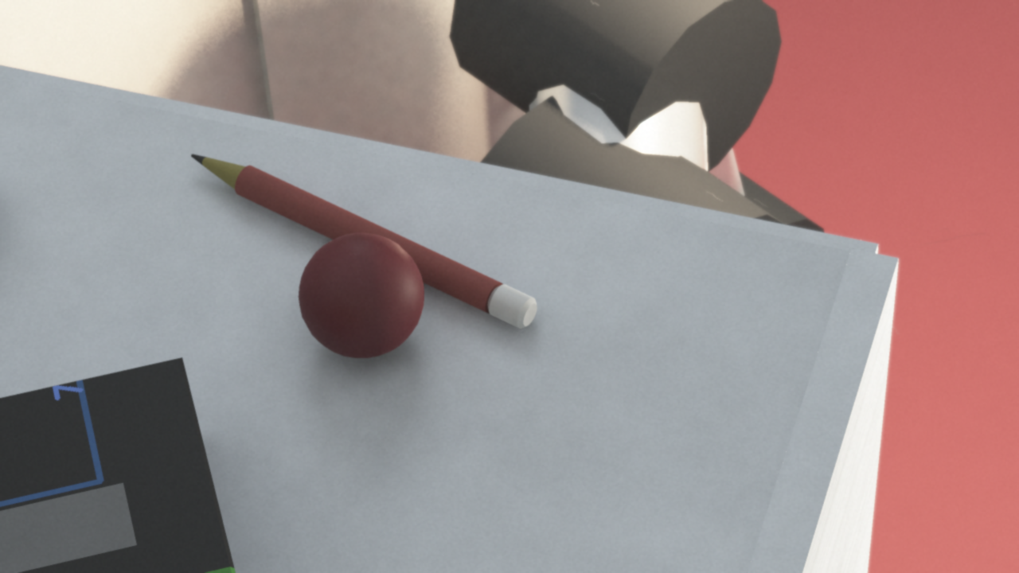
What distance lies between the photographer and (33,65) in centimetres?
109.7

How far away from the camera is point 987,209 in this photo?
144.9 centimetres

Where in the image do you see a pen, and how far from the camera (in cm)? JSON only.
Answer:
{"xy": [350, 223], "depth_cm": 63.5}

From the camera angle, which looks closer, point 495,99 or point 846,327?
point 846,327

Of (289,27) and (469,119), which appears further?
(469,119)

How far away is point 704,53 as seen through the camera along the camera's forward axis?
1.059 metres

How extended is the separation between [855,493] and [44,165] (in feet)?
0.676

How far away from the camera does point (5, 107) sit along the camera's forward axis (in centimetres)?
67.5

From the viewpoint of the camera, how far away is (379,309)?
23.59 inches

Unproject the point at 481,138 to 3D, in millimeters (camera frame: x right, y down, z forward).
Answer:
(-13, -71, 1331)

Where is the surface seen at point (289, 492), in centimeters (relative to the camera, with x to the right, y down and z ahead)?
(-4.7, 4.4, 59.4)

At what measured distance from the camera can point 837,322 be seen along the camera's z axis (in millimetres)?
619

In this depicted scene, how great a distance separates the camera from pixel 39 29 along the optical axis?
42.96 inches

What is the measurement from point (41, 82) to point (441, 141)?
647 mm

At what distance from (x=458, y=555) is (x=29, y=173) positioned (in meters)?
0.154

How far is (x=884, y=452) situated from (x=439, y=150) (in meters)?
0.259

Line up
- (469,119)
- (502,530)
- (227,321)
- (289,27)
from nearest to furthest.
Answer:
(502,530), (227,321), (289,27), (469,119)

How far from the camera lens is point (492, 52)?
3.574 ft
